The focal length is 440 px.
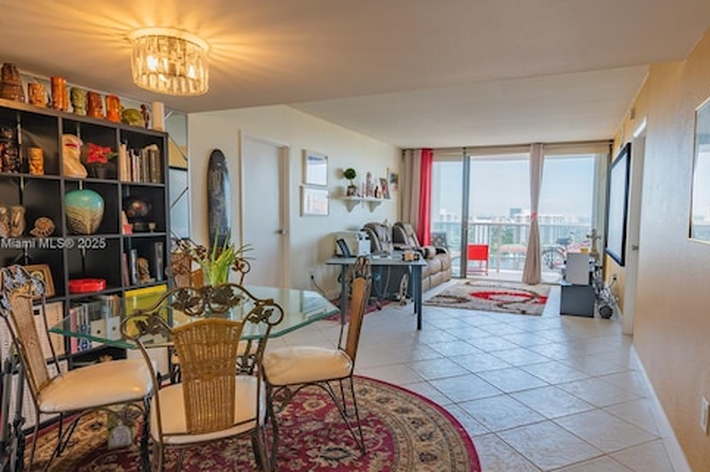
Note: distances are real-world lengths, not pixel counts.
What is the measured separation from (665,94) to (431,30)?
1904 mm

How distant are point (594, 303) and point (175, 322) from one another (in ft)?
15.3

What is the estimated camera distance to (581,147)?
6899mm

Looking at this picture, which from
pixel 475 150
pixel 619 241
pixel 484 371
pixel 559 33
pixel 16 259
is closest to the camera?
pixel 559 33

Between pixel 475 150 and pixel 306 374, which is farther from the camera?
pixel 475 150

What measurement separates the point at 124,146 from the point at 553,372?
352 centimetres

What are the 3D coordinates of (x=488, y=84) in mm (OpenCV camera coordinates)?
(1229, -1378, 3909)

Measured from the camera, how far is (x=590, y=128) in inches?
230

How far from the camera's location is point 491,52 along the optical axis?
2.29 m

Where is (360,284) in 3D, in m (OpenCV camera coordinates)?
(0.04, 0.26, 2.32)

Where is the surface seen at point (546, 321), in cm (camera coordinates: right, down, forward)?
(219, 97, 478)

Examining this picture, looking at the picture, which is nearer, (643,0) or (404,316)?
(643,0)

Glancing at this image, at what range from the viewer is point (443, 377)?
3167 mm

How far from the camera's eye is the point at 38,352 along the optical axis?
2.00 meters

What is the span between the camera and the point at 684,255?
2122 mm

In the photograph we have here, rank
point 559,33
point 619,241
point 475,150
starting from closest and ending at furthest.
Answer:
point 559,33 → point 619,241 → point 475,150

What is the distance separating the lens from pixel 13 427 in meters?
2.04

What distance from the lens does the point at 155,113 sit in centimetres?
332

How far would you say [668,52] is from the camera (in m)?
2.20

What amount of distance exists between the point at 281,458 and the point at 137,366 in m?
0.82

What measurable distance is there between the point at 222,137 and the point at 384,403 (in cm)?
297

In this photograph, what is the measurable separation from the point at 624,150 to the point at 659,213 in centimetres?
211

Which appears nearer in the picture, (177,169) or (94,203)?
(94,203)
